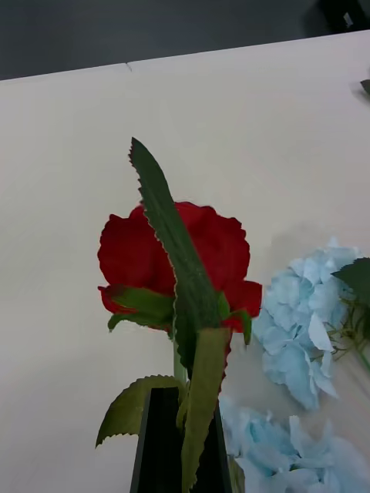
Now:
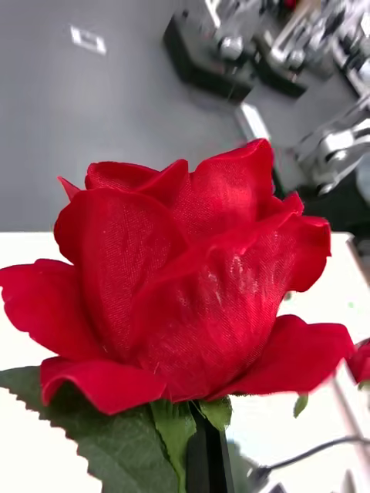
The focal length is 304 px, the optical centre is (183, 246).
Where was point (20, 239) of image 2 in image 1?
[75, 75]
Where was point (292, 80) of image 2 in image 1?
out of view
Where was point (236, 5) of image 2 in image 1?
out of view
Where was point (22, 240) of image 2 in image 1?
[77, 75]
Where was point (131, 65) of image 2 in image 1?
out of view
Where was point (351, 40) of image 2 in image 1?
out of view
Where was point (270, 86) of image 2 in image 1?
out of view
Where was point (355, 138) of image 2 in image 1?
out of view
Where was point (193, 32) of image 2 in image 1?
out of view
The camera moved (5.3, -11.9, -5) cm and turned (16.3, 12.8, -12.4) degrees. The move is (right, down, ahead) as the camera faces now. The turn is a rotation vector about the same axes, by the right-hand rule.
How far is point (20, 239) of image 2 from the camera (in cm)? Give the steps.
Same point in image 1: (75, 75)
Lens distortion: small
Corrected for the turn = (75, 75) rotated by (-16.3, -12.8, 12.4) degrees = (41, 140)
Shift in y = 140 - 239 = -99 px
Pixels from centre = 140 - 246 = -106 px
Depth = (focal length * move down - pixels from centre * move ahead) / shift = (304 * (-11.9) - (-106) * (-5)) / (-99) = (-3617.6 - 530) / (-99) = -4147.6 / (-99) = 41.9 cm
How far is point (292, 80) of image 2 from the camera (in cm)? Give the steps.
Same point in image 1: out of view, so can't triangulate
Depth by eye ~ 337.5 cm
